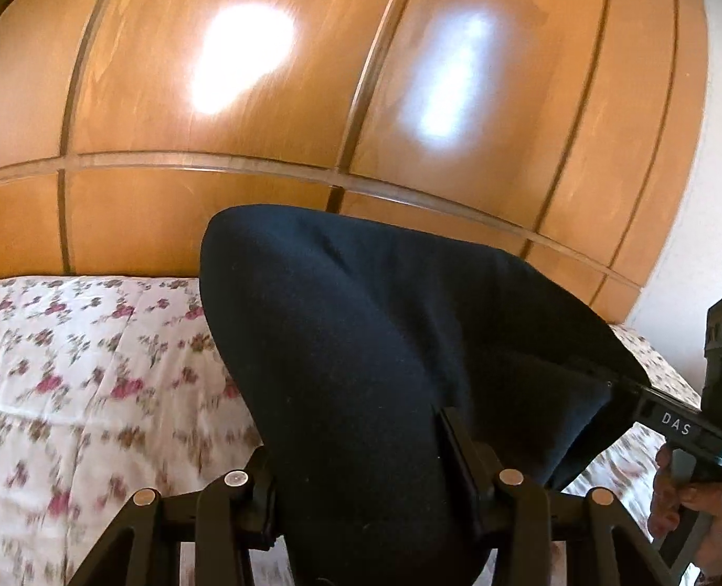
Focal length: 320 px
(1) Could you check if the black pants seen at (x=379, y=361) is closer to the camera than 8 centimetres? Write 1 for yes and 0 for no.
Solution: 0
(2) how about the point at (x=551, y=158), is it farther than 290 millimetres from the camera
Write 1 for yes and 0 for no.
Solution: 1
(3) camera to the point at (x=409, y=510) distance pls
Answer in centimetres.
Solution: 7.7 centimetres
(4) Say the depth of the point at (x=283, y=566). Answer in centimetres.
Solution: 13.3 centimetres
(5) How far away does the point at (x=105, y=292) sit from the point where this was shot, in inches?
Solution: 11.8 inches
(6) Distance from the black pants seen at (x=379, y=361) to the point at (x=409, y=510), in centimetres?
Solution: 5.4 centimetres
